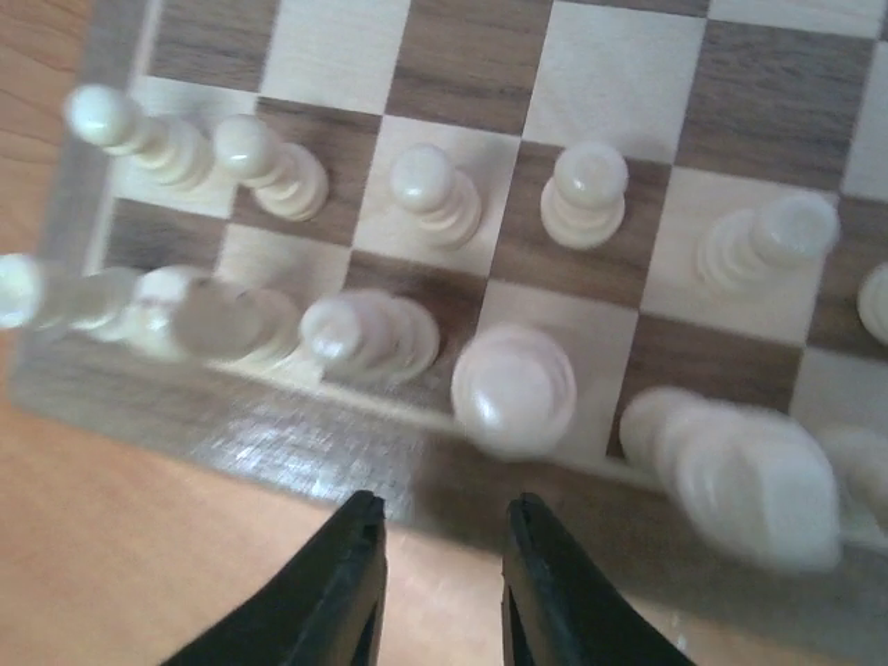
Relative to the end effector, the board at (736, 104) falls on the right.
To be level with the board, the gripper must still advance 2in.
